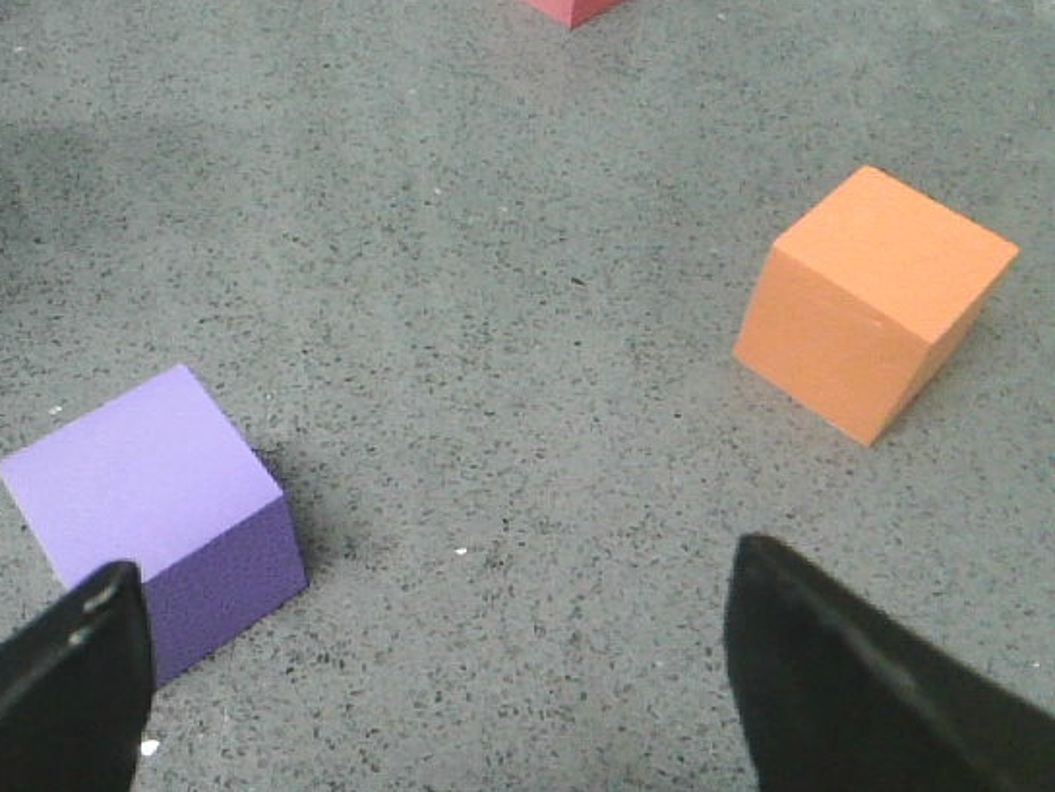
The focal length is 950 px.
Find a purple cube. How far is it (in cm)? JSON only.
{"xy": [153, 483], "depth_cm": 27.1}
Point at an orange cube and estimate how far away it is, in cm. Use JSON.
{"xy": [875, 283], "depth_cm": 31.5}
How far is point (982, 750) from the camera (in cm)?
7.0
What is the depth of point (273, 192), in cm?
43.3
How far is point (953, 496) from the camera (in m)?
0.337
